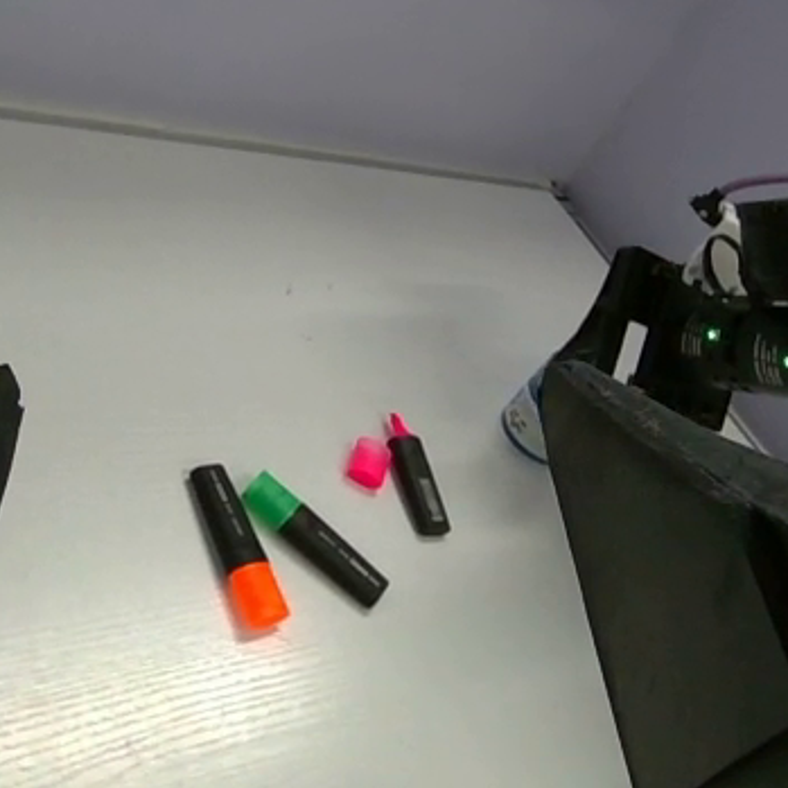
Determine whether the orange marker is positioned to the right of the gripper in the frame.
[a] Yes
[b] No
b

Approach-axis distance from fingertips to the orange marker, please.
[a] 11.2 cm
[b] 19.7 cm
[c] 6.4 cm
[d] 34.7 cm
a

